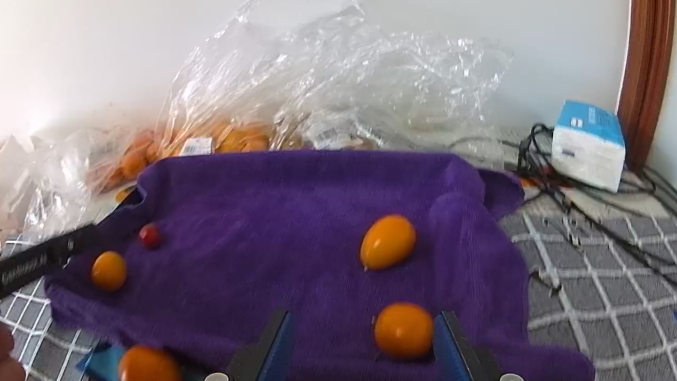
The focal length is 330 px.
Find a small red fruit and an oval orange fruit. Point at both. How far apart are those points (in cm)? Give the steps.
Small red fruit: pixel (148, 235), depth ≈ 25.1 cm
Oval orange fruit: pixel (391, 238), depth ≈ 22.0 cm
Gap in the image plane ≈ 21.3 cm
Depth gap = 25.1 - 22.0 = 3.1 cm
Distance = √(gap in the image plane² + depth gap²) = √(21.3² + 3.1²) = 21.5 cm
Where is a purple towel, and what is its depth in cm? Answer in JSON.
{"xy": [261, 233], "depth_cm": 26.7}
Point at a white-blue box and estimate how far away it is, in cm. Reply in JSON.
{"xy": [587, 134], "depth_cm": 28.1}
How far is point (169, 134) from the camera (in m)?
0.380
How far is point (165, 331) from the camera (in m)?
0.160
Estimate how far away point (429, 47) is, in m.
0.295
